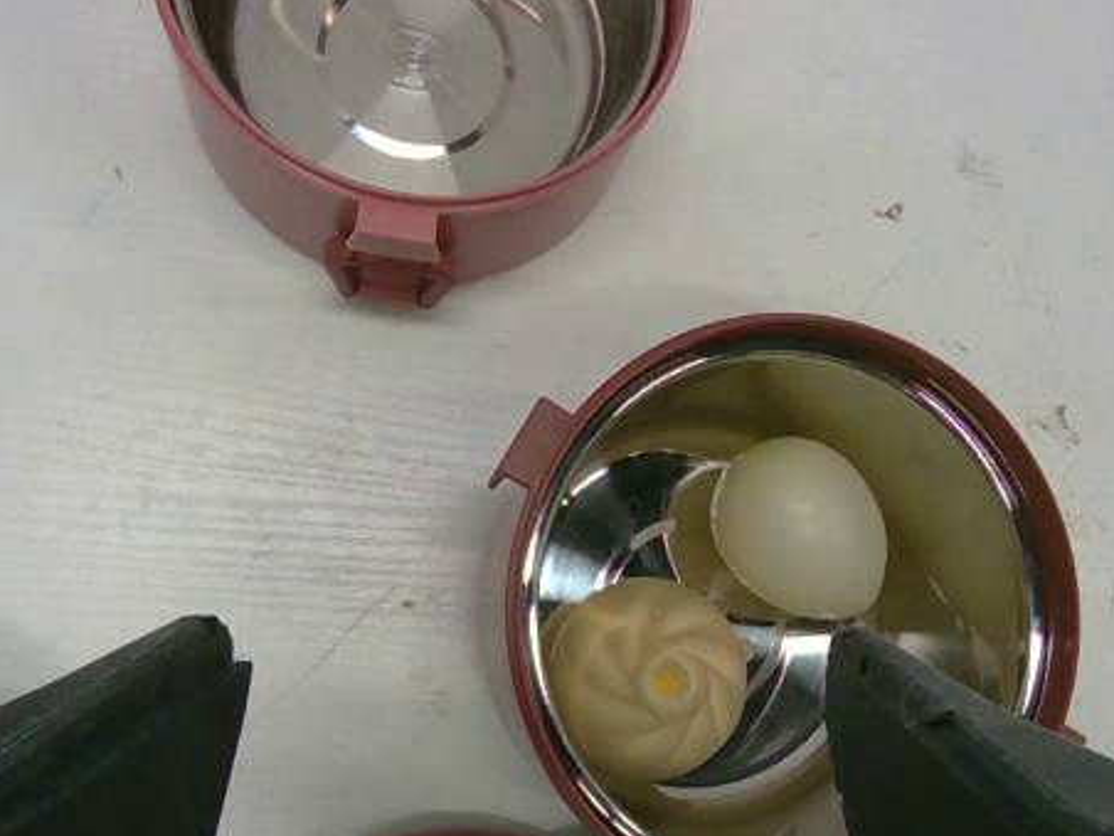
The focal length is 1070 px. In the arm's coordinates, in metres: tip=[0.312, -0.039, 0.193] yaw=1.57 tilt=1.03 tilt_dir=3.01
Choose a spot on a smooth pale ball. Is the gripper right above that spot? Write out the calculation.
Smooth pale ball: pixel (797, 509)
Going straight down, the gripper lands at: (428, 649)
Offset right in the image ≈ 0.101 m
Offset up in the image ≈ 0.040 m
Image right, in the arm's axes = (cos(yaw), sin(yaw)) = (cos(1.57), sin(1.57)) = (0.001, 1.000)
Image up, in the arm's axes = (-sin(yaw), cos(yaw)) = (-1.000, 0.001)
Move = offset right · image right + offset up · image up = 0.101 · (0.001, 1.000) + 0.040 · (-1.000, 0.001) = (-0.040, 0.101) m
Goal = tip + move = (0.312, -0.039) + (-0.040, 0.101) = (0.272, 0.062) m
Distance to move = √((-0.040)² + 0.101²) = 0.109 m
Lined up (within 0.02 m)? 0.109 ≥ 0.02, so no
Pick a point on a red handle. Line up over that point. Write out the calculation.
Red handle: pixel (383, 260)
Going straight down, the gripper lands at: (428, 649)
Offset right in the image ≈ -0.018 m
Offset up in the image ≈ 0.108 m
Image right, in the arm's axes = (cos(yaw), sin(yaw)) = (cos(1.57), sin(1.57)) = (0.001, 1.000)
Image up, in the arm's axes = (-sin(yaw), cos(yaw)) = (-1.000, 0.001)
Move = offset right · image right + offset up · image up = -0.018 · (0.001, 1.000) + 0.108 · (-1.000, 0.001) = (-0.108, -0.018) m
Goal = tip + move = (0.312, -0.039) + (-0.108, -0.018) = (0.204, -0.057) m
Distance to move = √((-0.108)² + (-0.018)²) = 0.109 m
Lined up before the move (within 0.02 m)? 0.109 ≥ 0.02, so no
